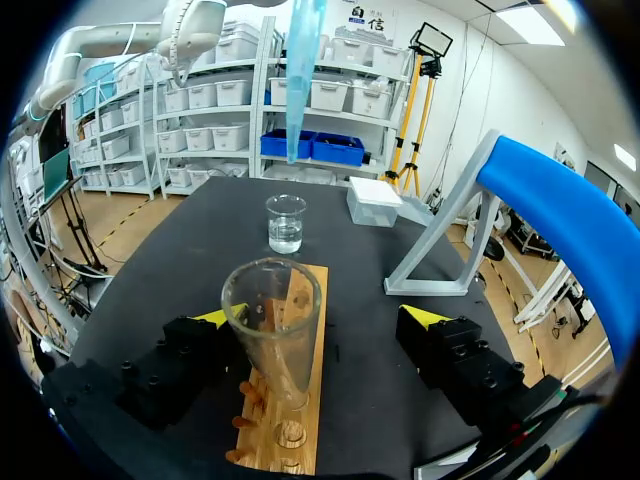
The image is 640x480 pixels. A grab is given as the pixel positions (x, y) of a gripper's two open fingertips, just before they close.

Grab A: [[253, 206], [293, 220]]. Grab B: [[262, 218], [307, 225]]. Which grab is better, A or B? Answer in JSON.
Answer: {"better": "B", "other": "finger_hits_object"}

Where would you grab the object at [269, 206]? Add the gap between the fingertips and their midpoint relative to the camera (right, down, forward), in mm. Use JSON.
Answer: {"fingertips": [[260, 219], [311, 220]], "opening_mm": 85, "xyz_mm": [-64, -23, 345]}

